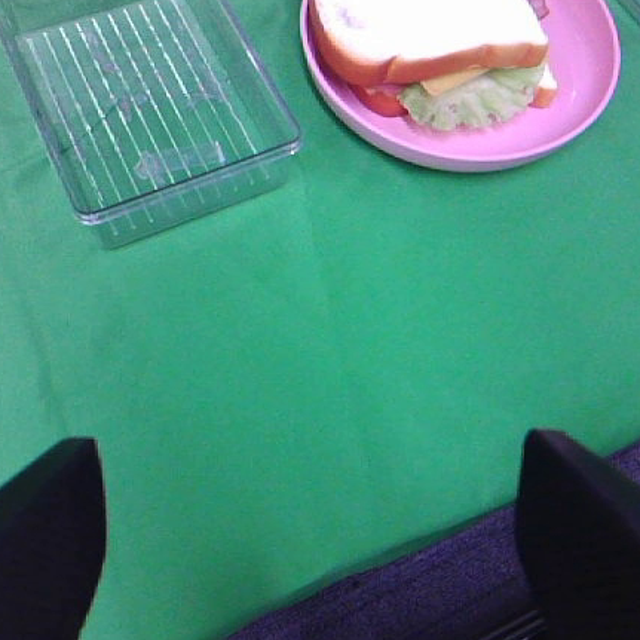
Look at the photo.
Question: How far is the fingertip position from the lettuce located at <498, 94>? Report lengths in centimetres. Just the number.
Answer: 40.2

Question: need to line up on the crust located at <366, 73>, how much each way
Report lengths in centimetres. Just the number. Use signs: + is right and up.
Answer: [4.0, 3.9]

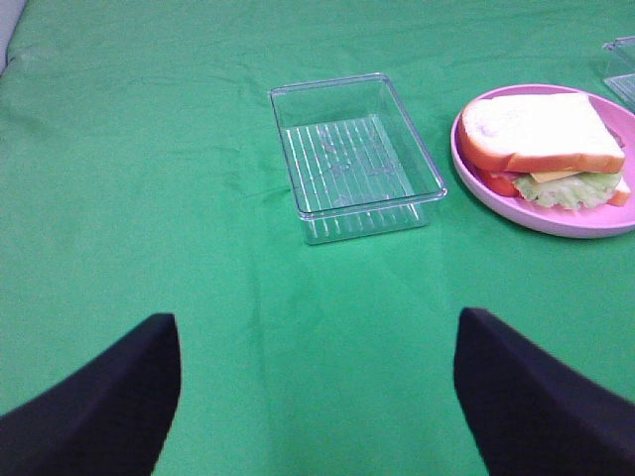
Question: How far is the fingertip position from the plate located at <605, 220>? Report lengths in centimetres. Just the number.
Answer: 43.3

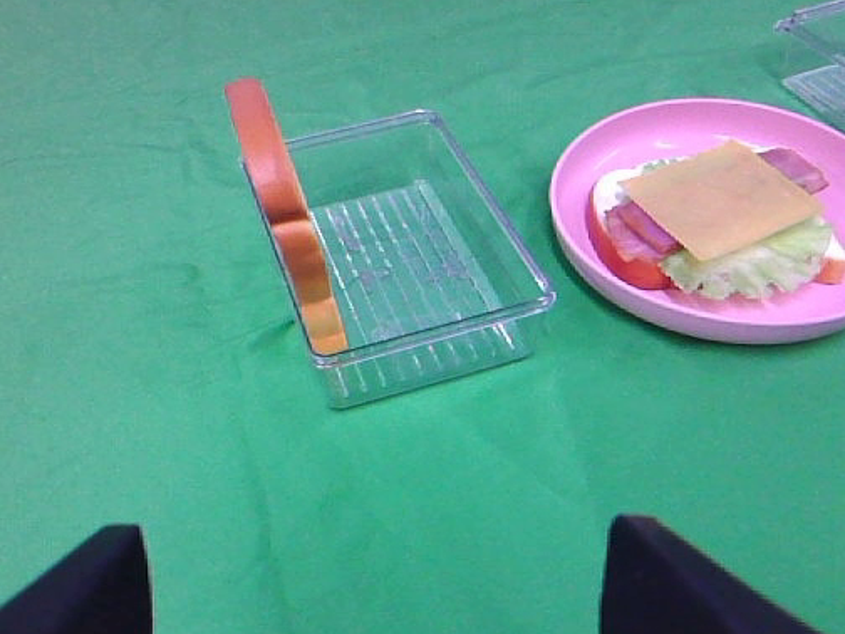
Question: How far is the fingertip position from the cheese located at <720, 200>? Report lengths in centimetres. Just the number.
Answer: 44.1

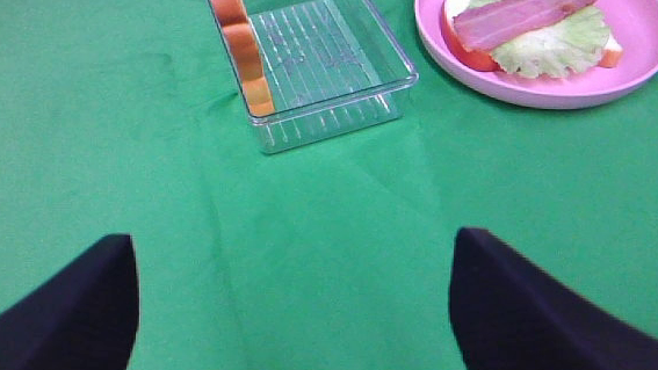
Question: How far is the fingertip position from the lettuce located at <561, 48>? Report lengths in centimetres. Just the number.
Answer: 42.6

